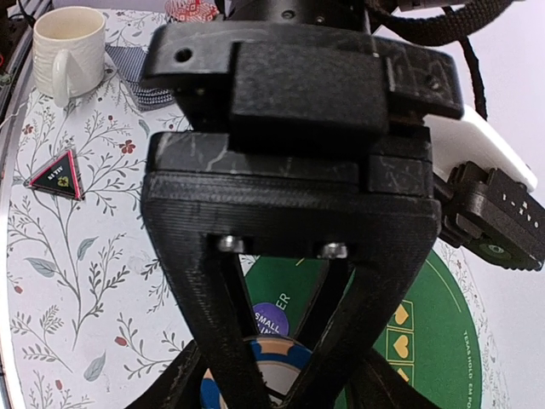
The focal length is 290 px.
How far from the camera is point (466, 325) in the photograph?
404 mm

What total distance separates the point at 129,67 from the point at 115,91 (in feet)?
0.120

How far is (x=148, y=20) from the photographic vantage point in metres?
0.429

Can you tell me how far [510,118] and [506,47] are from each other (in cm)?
14.2

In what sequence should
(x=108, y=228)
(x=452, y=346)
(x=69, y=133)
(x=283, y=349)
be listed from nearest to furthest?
(x=283, y=349) → (x=108, y=228) → (x=69, y=133) → (x=452, y=346)

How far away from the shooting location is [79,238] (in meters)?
0.225

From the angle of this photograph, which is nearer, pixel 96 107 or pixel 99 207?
pixel 99 207

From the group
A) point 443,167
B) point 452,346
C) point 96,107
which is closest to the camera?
point 443,167

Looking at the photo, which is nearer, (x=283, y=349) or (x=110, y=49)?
(x=283, y=349)

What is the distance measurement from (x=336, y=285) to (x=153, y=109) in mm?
325

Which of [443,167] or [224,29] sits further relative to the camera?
[443,167]

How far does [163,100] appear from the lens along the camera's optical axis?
0.334m

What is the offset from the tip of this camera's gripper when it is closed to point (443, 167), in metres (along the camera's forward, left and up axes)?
(0.003, -0.062, 0.066)

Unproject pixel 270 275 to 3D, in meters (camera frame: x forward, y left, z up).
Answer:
(0.297, 0.004, -0.076)

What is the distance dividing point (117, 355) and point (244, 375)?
0.198 meters

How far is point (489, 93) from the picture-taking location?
0.430 m

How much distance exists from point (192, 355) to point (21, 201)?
0.258 m

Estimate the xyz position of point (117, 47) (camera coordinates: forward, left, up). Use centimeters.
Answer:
(32.3, 21.6, 21.5)

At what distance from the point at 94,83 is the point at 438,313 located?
59.3 cm

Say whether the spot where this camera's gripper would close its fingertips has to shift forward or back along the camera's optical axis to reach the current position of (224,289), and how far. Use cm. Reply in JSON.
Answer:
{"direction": "back", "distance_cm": 3.3}

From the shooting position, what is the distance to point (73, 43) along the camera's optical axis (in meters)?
0.226

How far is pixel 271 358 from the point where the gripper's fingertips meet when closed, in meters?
0.024

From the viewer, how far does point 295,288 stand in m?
0.302

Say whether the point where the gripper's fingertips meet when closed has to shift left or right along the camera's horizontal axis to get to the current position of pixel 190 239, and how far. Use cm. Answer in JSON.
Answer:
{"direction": "left", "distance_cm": 1.8}

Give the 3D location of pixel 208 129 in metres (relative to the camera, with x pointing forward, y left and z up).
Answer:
(0.061, 0.014, 0.016)

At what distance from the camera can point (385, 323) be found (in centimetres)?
6.1

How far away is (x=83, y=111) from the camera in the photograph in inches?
11.30
